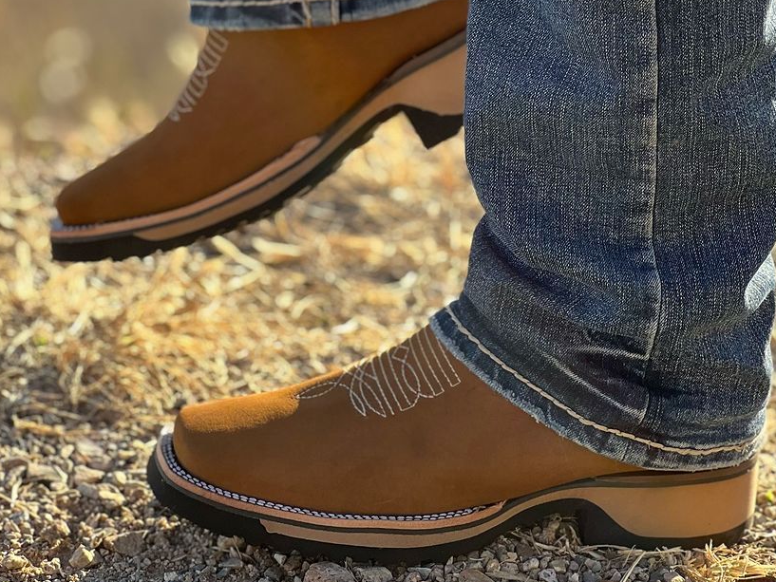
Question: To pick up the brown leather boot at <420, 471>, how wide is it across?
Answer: about 11.1 cm

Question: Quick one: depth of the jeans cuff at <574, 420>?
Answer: about 104.3 cm

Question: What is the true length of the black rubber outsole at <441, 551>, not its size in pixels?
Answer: about 28.7 cm

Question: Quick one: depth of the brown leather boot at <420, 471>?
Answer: about 105.2 cm

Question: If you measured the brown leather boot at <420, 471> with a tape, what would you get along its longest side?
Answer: about 29.3 cm

